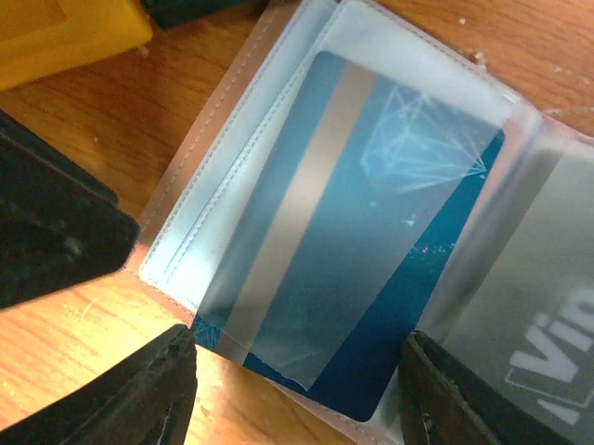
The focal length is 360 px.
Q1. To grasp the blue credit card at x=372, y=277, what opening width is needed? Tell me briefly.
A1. 0.053m wide.

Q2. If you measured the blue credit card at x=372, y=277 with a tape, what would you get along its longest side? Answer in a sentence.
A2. I make the blue credit card at x=372, y=277 about 0.085m.

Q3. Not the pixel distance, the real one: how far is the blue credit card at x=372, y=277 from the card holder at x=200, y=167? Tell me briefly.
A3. Somewhere around 0.057m.

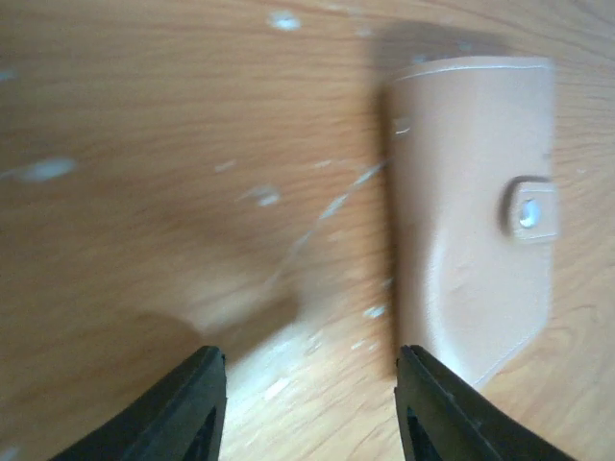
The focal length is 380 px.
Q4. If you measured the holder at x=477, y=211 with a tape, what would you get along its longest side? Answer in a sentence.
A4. I make the holder at x=477, y=211 about 0.114m.

